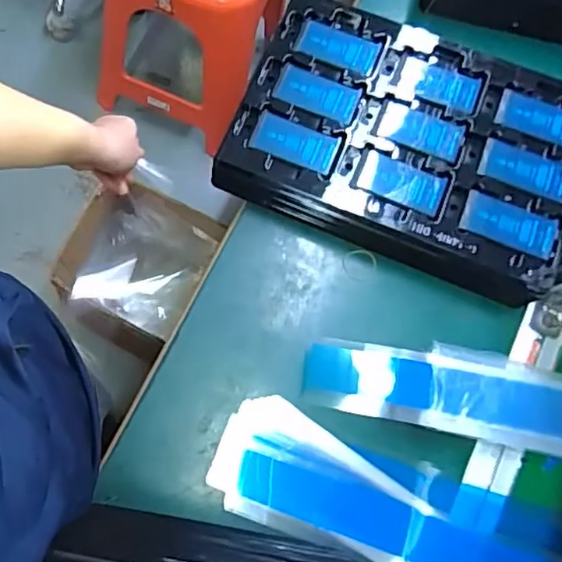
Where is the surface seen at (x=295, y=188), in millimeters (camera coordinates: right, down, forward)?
(9, -91, 573)

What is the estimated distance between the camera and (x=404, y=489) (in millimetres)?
563

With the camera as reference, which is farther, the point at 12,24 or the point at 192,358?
the point at 12,24

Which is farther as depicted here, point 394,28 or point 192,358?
point 394,28

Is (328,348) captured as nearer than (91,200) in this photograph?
Yes

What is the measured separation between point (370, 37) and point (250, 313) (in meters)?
0.320

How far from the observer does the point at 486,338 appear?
62.9 centimetres

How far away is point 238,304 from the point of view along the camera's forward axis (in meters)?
0.585

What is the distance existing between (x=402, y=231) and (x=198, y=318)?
0.697 feet

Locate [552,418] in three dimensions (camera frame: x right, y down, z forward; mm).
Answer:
(232, 121, 576)

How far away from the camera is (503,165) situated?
24.13 inches

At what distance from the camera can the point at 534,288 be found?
23.07 inches

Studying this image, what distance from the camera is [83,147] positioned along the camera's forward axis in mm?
505

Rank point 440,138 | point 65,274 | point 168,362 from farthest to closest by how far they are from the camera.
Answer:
point 65,274 > point 440,138 > point 168,362

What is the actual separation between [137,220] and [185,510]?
723 mm

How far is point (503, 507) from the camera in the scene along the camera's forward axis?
1.883 feet

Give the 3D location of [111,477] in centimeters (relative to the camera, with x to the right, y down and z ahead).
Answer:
(-15.9, 18.2, 51.5)

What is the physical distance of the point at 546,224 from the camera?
60.1cm

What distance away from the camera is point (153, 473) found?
525 millimetres

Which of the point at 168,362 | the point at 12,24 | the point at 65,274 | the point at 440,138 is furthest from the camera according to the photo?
the point at 12,24

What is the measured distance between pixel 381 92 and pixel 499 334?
0.270 meters

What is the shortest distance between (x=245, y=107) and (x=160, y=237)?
0.634 m

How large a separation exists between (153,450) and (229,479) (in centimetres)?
7.4
